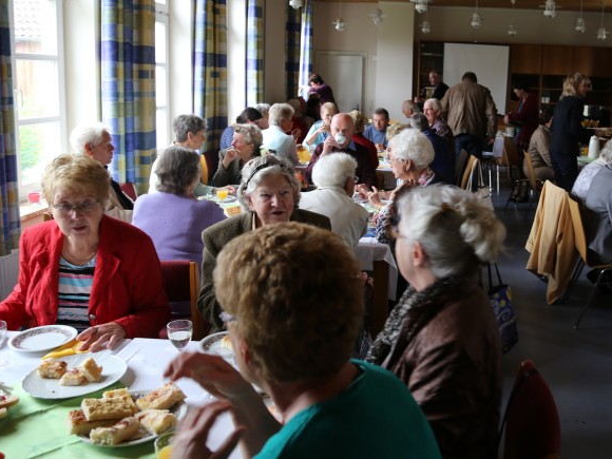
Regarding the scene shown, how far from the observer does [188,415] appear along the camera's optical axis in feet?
4.05

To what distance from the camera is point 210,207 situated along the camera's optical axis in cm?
350

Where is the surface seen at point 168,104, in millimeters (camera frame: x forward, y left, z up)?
(6907, 1380, 1247)

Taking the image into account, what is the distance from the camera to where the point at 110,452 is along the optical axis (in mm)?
1586

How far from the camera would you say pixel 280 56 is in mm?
10775

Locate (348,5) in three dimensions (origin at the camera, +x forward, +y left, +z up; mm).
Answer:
(14388, -893, 4673)

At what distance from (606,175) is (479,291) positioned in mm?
3384

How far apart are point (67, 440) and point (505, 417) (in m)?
1.09

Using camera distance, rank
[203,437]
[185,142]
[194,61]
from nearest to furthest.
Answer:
1. [203,437]
2. [185,142]
3. [194,61]

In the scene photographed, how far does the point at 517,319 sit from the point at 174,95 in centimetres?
406

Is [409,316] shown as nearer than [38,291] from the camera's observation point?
Yes

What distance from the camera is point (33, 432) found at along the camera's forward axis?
66.0 inches

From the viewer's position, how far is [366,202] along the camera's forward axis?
16.2 feet

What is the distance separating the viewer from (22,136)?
4.36 meters

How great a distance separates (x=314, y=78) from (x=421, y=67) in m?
4.10

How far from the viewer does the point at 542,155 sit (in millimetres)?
8257

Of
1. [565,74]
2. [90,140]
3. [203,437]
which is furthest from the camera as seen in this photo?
[565,74]

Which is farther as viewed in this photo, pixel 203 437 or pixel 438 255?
pixel 438 255

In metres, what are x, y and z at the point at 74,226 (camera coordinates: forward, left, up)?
(2.50, 0.84, 0.01)

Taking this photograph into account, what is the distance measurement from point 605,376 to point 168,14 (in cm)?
513

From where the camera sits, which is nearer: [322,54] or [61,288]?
[61,288]

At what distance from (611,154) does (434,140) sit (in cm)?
165

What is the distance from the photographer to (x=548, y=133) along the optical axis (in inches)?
321
